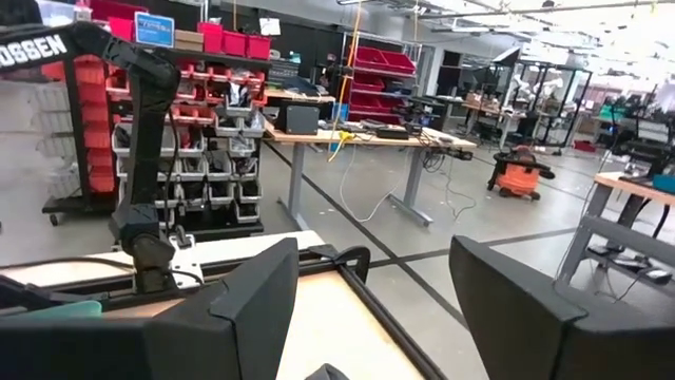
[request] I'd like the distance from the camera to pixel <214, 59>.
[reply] Roughly 1.99 m from the viewpoint.
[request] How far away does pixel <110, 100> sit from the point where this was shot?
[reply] Approximately 2.03 m.
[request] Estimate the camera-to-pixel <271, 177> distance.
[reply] Maybe 3.56 m.
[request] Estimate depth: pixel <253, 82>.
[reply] I'd estimate 2.12 m.
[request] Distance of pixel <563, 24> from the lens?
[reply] Estimated at 5.19 m.
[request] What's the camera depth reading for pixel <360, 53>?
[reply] Close to 5.06 m.
